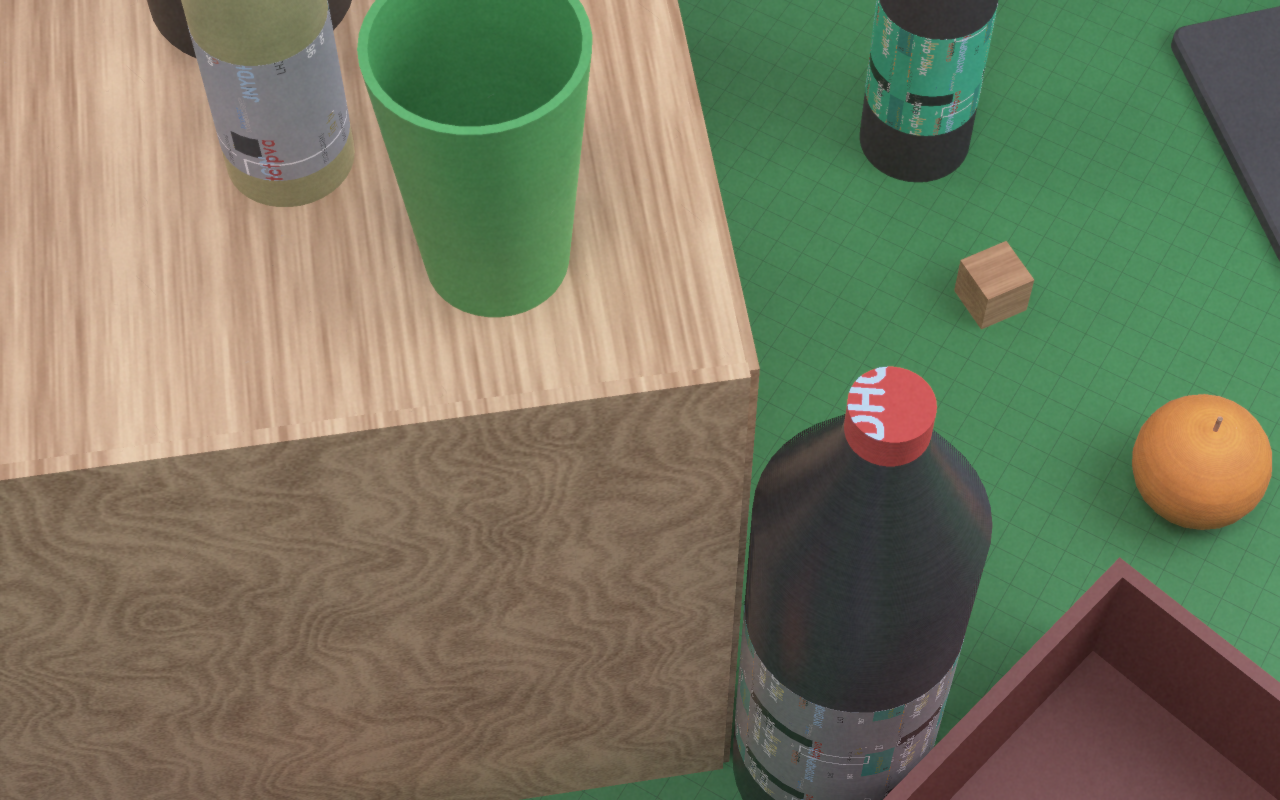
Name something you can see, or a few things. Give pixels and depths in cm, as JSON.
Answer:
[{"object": "block", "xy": [993, 285], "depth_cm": 110.2}, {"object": "cup", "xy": [488, 176], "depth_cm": 64.6}]

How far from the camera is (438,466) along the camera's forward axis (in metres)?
0.727

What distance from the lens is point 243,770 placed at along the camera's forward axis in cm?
91.2

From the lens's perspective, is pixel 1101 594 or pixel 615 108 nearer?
pixel 615 108

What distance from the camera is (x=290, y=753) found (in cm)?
90.5

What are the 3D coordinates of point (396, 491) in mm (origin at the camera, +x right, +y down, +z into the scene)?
(-82, 31, 737)

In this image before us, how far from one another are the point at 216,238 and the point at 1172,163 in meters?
0.617

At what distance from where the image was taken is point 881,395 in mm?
734

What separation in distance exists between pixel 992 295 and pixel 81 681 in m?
0.504

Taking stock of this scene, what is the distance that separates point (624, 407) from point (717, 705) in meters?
0.256

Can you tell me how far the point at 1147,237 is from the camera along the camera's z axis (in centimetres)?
115.1

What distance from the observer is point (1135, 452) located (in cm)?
104.2

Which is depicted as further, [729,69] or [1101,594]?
[729,69]

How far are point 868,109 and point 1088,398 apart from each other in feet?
0.633

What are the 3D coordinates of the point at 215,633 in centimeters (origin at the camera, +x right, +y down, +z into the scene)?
(-15.7, 8.6, 80.4)

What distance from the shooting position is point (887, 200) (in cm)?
116.5

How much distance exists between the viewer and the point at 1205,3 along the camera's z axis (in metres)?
1.237

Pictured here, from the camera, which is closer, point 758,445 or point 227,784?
point 227,784
